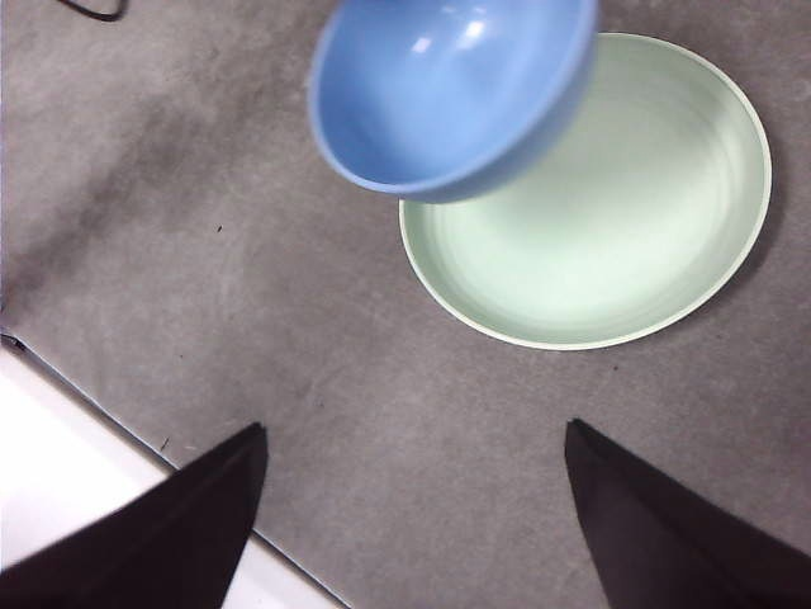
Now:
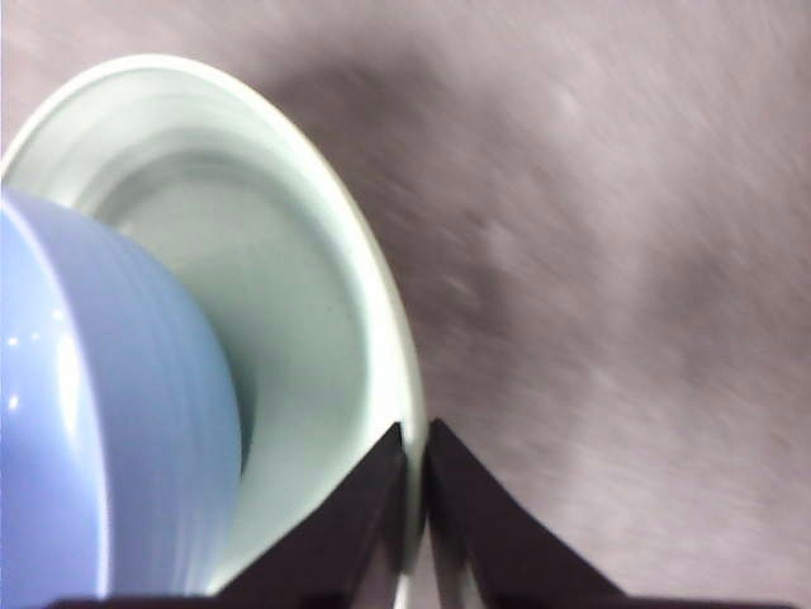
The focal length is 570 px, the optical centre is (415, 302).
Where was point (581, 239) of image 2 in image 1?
[787, 141]
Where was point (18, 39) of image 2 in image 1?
out of view
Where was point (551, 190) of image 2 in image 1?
[777, 114]
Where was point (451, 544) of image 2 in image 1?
on the gripper
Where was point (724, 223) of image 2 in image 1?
out of view
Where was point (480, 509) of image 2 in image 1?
on the gripper
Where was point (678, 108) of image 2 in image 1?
out of view
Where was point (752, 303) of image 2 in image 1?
out of view
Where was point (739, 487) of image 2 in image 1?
out of view
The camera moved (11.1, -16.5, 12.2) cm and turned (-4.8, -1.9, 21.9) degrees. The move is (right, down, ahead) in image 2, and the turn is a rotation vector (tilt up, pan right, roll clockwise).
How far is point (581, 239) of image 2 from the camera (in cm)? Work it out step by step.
In image 1: (787, 141)
Lens distortion: small
Without the rotation = (787, 141) rotated by (4.8, 1.9, -21.9) degrees = (727, -55)
Disparity in y = -55 - 239 = -294 px
Pixels from centre = -55 - 302 = -357 px
Depth = (focal length * move down - pixels from centre * move ahead) / disparity = (570 * (-16.5) - (-357) * 12.2) / (-294) = (-9405 - (-4355.4)) / (-294) = -5049.6 / (-294) = 17.2 cm
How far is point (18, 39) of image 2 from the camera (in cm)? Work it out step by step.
In image 1: out of view, so can't triangulate
Estimated depth ≈ 32.8 cm
